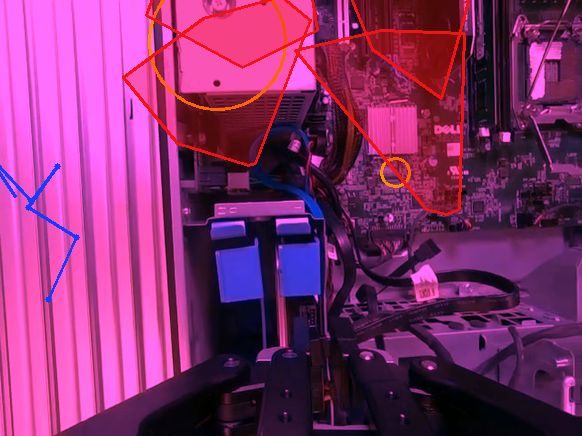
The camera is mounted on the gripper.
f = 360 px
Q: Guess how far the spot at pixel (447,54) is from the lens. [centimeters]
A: 26.1 centimeters
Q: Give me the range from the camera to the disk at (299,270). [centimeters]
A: 17.8 centimeters
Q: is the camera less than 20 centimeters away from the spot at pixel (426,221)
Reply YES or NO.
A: NO
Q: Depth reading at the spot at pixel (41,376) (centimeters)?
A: 31.9 centimeters
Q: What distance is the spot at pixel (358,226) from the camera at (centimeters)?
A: 31.7 centimeters
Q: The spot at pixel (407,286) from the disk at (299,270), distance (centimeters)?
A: 16.3 centimeters
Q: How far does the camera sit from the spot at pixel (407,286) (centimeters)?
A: 30.7 centimeters
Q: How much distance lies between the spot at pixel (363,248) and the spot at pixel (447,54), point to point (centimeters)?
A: 16.5 centimeters
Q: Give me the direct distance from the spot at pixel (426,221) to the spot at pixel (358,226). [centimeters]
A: 6.3 centimeters
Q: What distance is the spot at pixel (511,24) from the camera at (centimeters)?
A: 31.7 centimeters
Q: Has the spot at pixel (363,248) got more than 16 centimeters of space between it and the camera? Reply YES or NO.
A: YES
